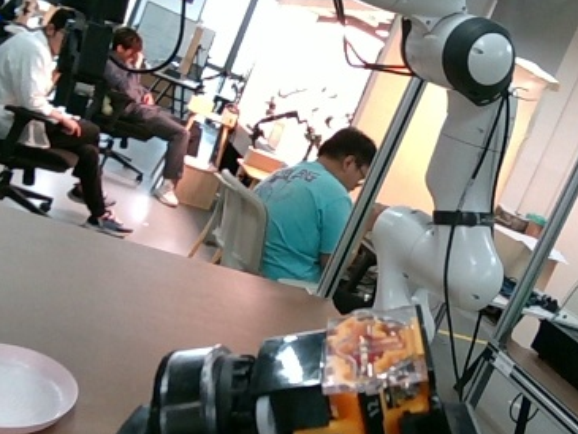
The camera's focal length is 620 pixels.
(1) how far away is the spot at pixel column 146, row 314 from the camera in this shot
Tell me briefly.
Solution: Somewhere near 118.8 centimetres.
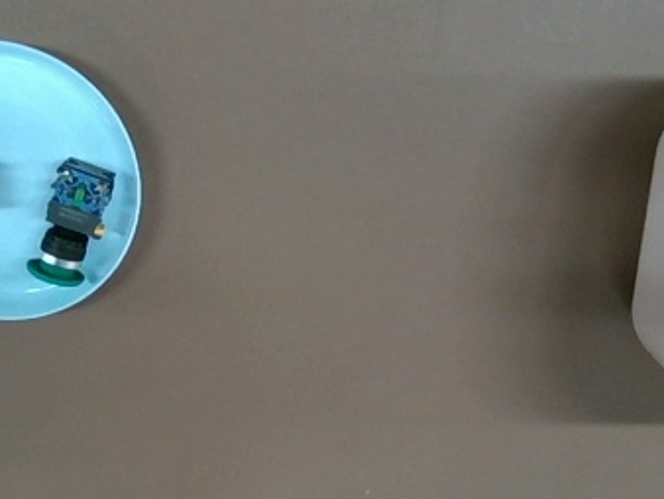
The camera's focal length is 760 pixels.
(2) how far away is the spot at pixel column 289, row 30 from the camera in this shot
Tell me briefly.
Solution: Somewhere near 48.1 centimetres.
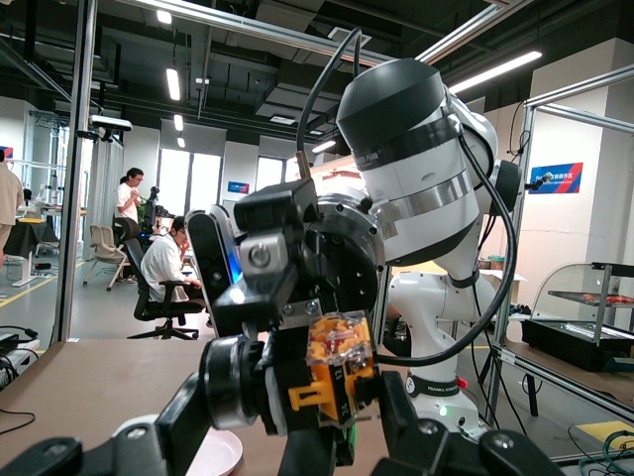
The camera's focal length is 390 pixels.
(3) how far away is the spot at pixel column 200, row 428 from the camera in this shot
Tell me briefly.
Solution: Somewhere near 14.3 centimetres.
